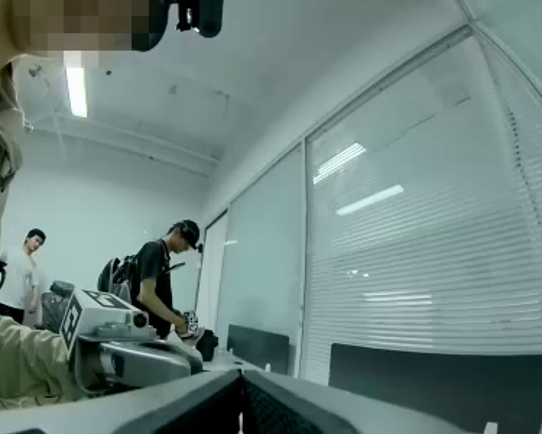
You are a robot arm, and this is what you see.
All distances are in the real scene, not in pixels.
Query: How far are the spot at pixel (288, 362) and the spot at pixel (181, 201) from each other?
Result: around 2050 millimetres
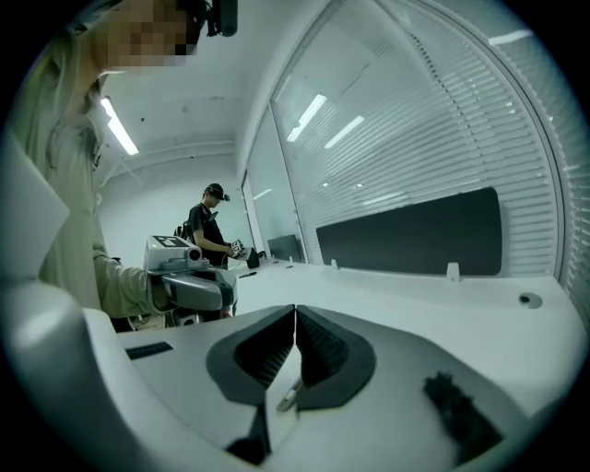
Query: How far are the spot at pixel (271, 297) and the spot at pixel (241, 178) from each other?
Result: around 2032 millimetres
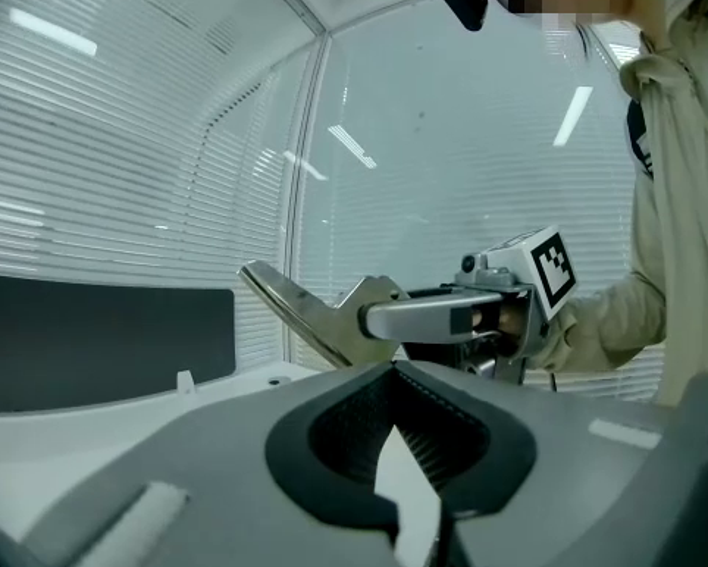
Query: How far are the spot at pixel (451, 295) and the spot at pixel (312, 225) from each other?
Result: around 684 millimetres
